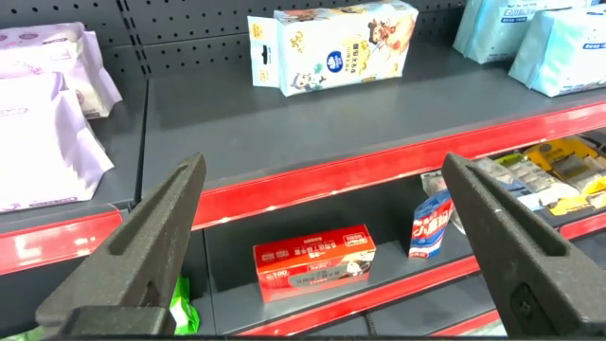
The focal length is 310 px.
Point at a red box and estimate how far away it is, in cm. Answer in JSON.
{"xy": [316, 261], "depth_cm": 60.3}
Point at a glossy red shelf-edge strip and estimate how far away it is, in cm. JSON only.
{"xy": [41, 245], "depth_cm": 31.5}
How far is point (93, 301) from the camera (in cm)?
6.6
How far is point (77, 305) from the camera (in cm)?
6.5
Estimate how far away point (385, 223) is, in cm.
81.9
